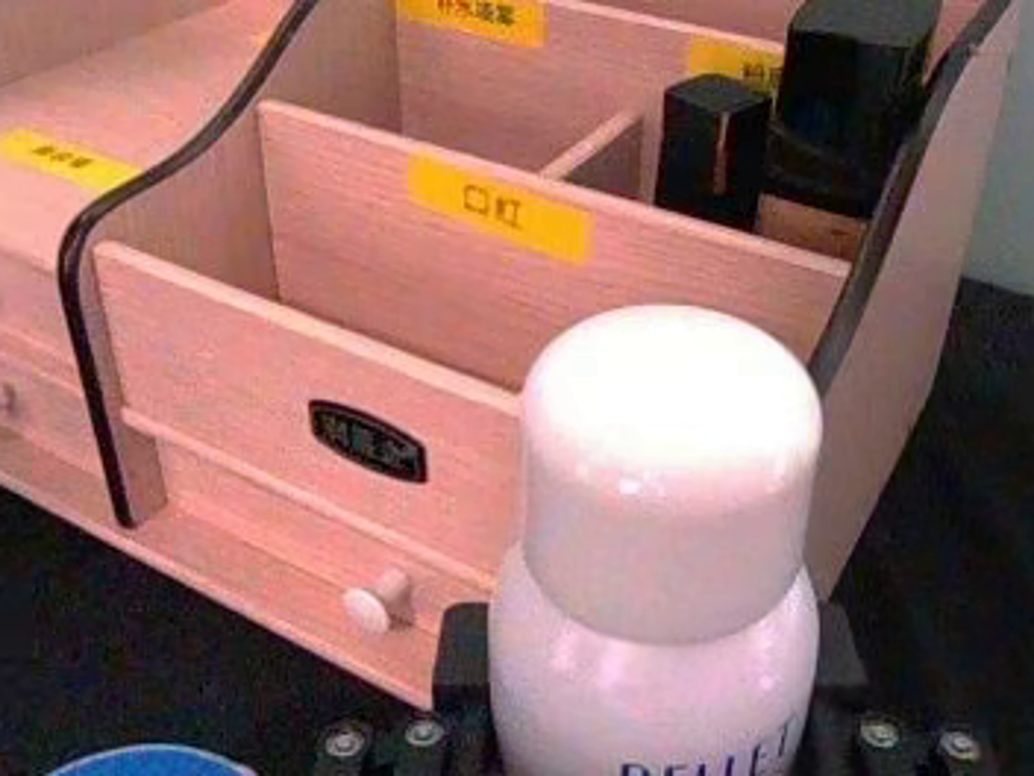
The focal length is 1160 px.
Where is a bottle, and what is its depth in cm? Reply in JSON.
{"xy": [650, 604], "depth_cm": 12.4}
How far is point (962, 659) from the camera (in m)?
0.283
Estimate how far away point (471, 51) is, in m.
0.331
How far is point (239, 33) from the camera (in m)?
0.399
